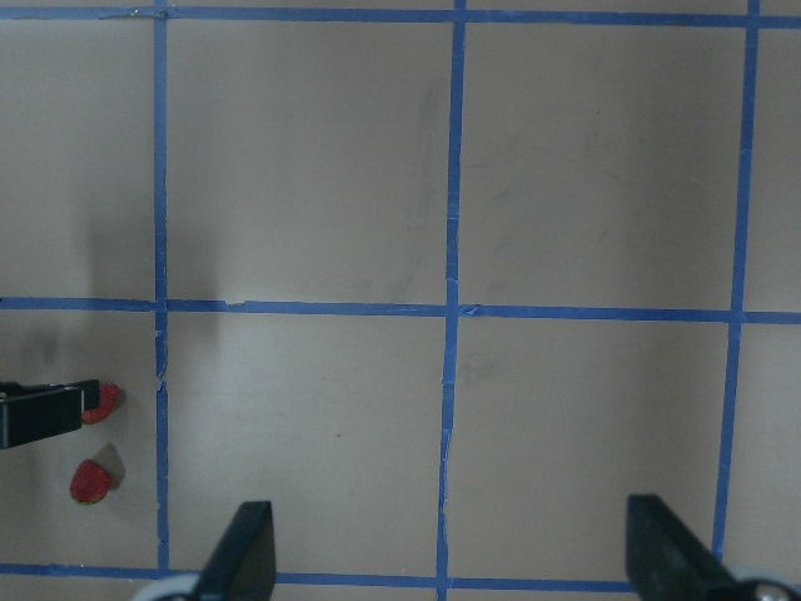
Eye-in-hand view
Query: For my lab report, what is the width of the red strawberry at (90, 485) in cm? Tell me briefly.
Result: Looks like 2.9 cm.
